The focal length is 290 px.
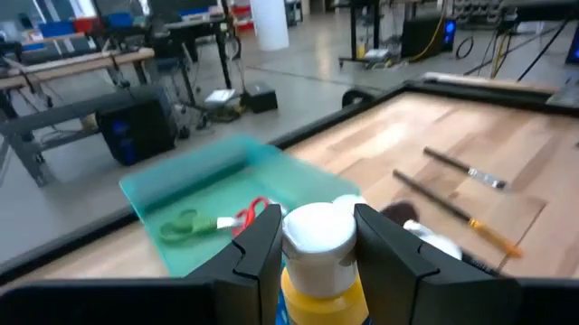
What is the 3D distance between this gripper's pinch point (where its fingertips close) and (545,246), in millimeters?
305

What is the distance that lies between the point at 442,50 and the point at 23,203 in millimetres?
5295

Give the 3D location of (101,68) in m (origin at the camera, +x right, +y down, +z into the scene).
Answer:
(-1.610, -0.823, 2.455)

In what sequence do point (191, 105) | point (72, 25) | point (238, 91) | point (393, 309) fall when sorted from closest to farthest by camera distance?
point (393, 309) → point (191, 105) → point (238, 91) → point (72, 25)

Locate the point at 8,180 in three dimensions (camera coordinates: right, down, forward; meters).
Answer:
(-2.549, 0.134, 2.610)

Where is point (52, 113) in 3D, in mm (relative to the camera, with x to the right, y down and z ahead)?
(-1918, -418, 2326)

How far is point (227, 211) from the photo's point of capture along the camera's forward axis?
39.7 centimetres

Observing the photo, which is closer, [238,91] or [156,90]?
[156,90]

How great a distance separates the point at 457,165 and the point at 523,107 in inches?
10.57

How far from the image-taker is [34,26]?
14.335ft

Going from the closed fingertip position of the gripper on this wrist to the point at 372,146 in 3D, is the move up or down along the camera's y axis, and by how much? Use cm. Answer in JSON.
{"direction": "up", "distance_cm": 5.1}

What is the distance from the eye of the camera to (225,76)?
357.6 centimetres

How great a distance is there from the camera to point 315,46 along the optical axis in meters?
5.685

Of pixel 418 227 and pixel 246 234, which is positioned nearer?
pixel 246 234

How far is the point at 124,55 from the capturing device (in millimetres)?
2478

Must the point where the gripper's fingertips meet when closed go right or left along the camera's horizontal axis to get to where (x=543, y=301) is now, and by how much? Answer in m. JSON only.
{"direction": "right", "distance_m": 0.021}

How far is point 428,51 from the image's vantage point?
14.182 ft

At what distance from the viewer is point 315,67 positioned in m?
4.675

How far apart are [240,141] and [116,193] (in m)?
2.135

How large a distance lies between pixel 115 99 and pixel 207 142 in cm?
83.7

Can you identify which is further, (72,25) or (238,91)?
(72,25)

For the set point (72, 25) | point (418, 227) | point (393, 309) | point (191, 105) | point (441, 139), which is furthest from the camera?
point (72, 25)

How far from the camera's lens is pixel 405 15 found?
4.409 meters

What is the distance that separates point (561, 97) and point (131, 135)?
2708 mm

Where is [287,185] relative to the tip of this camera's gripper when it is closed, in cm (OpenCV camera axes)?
(-1.7, 0.9, 29.4)

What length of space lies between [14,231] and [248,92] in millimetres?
2331

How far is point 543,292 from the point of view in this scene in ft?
0.115
